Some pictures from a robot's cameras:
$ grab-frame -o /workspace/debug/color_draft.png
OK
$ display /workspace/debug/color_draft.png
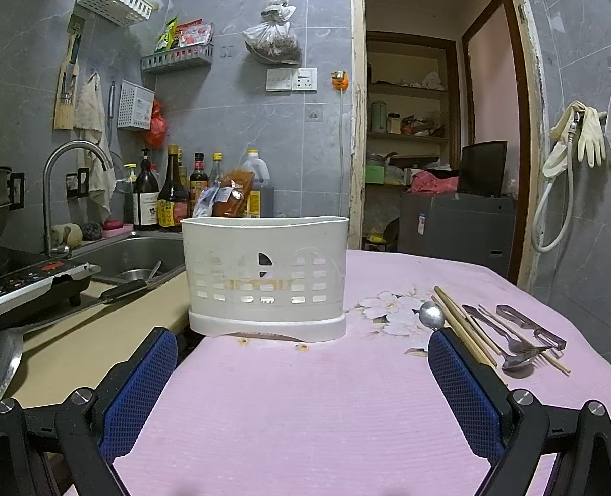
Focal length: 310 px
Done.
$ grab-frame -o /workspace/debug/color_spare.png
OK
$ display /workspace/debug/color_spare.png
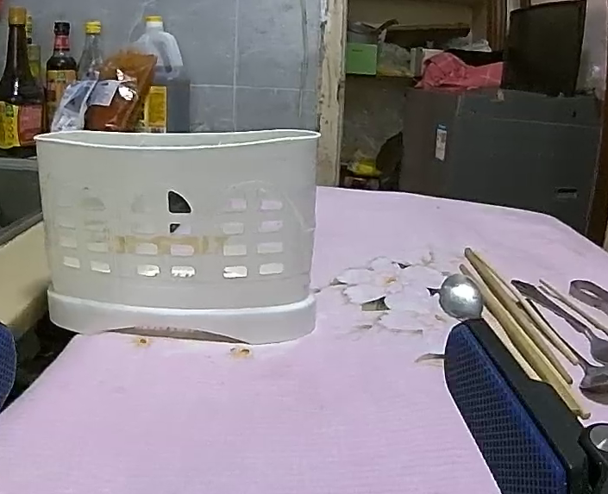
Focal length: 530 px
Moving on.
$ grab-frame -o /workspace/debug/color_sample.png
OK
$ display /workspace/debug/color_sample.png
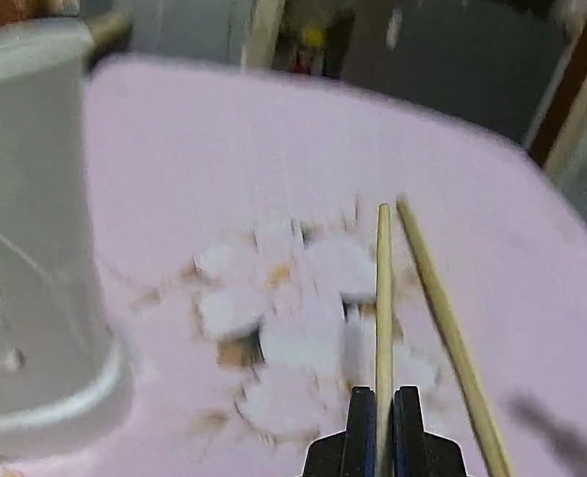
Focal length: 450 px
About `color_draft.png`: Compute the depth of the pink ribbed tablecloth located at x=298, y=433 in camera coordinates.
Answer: 19.0 centimetres
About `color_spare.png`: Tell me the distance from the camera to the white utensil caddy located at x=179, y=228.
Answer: 31.1 centimetres
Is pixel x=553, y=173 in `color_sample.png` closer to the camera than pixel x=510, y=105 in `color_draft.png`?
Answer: yep
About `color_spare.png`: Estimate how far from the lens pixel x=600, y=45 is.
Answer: 131.4 centimetres
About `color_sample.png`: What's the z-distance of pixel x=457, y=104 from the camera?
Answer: 121.6 centimetres
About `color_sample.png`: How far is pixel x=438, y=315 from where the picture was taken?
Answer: 23.7 centimetres
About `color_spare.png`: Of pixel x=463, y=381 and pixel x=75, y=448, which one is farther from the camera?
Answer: pixel x=75, y=448
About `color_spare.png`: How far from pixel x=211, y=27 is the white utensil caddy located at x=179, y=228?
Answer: 76.0 centimetres
